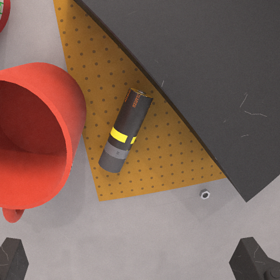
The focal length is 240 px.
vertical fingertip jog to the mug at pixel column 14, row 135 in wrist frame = Up by 4 mm.
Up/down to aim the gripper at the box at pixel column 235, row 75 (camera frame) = Up.
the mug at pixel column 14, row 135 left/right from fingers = Left by 98 mm.
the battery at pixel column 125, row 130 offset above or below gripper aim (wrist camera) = Up by 15 mm.
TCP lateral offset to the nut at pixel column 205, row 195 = Right by 88 mm.
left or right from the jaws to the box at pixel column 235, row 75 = Right.
